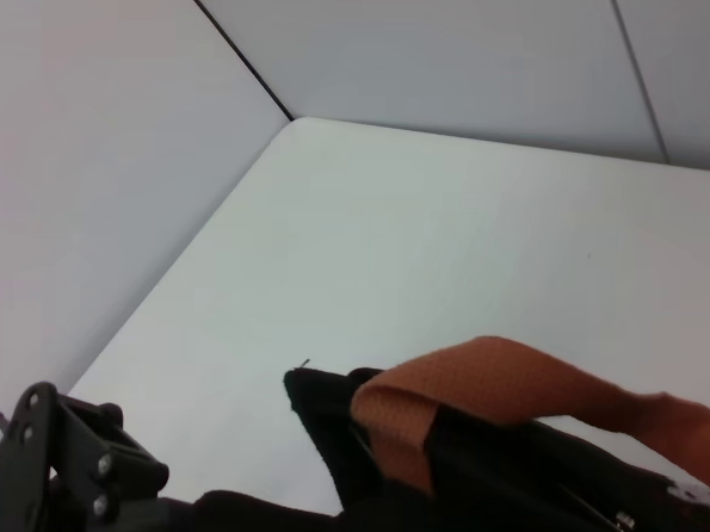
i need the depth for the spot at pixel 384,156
~65.0 cm
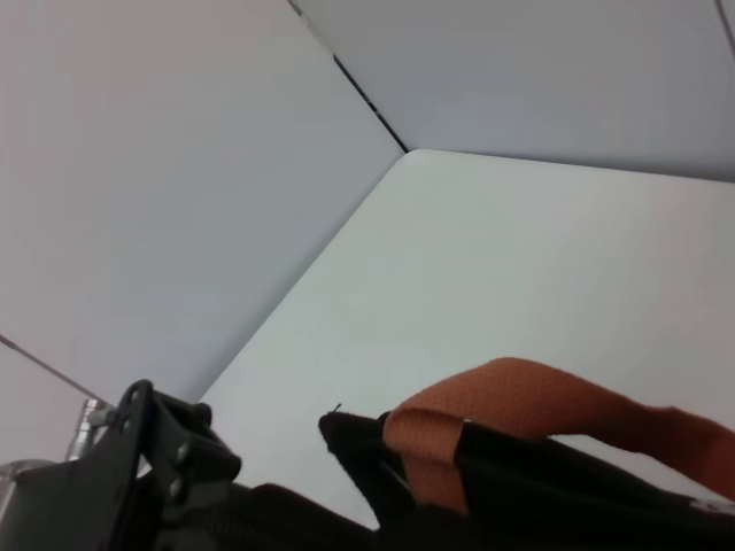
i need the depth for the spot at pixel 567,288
~51.1 cm
